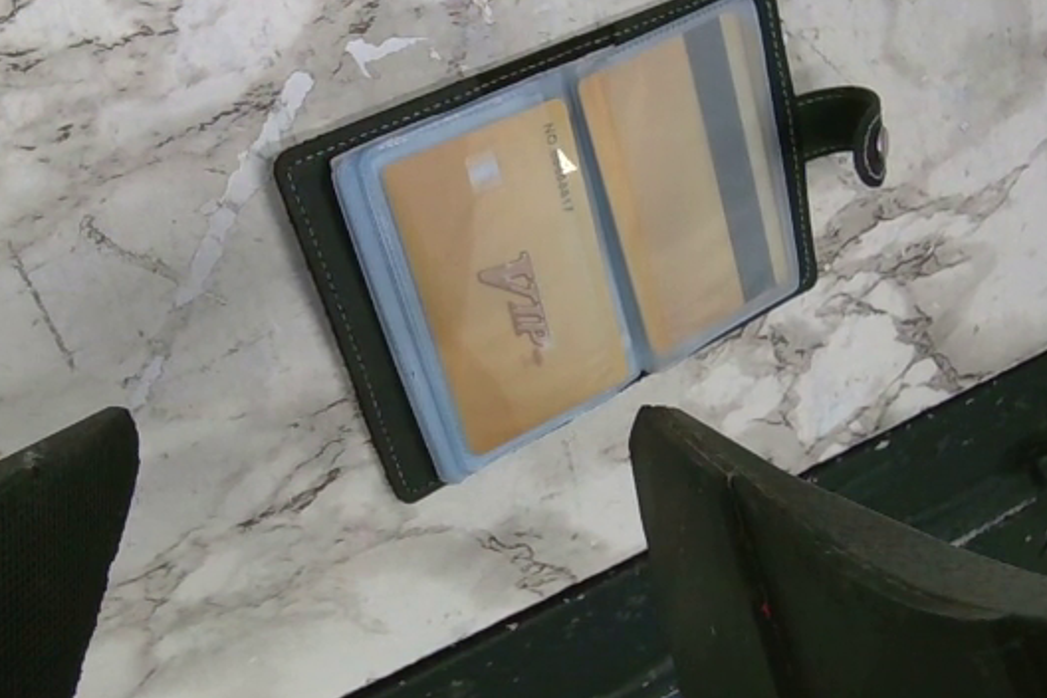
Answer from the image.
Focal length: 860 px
Edge to edge, the card holder at (550, 219) spans 3.9 inches.
